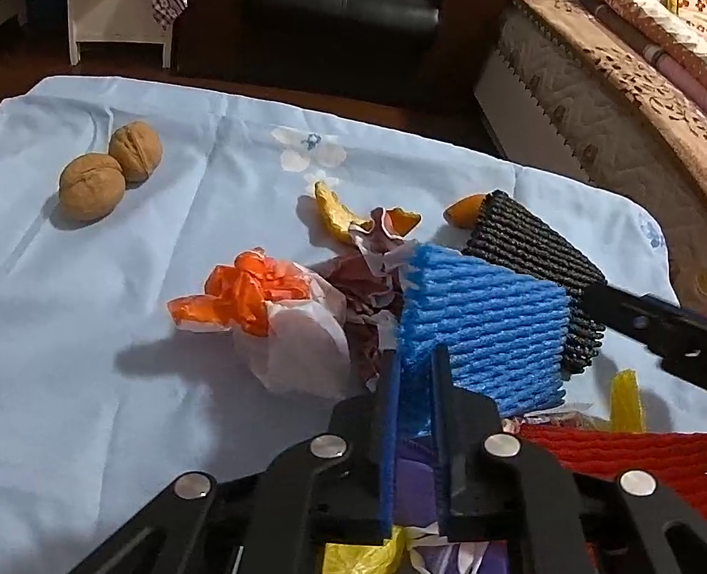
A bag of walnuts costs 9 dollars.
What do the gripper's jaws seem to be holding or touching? The jaws seem to be gripping a piece of blue foam netting.
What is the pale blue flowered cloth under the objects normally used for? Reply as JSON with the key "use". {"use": "covering a table"}
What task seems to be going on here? Clearing up packaging and scraps
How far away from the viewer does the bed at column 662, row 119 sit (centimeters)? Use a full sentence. The bed at column 662, row 119 appears at a camera distance of 56.9 centimetres.
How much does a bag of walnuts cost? A bag of walnuts costs 9 dollars.
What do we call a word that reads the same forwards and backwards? A palindrome
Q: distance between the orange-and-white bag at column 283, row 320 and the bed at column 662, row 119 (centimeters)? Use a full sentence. The straight-line distance between the orange-and-white bag at column 283, row 320 and the bed at column 662, row 119 is 74.1 centimetres.
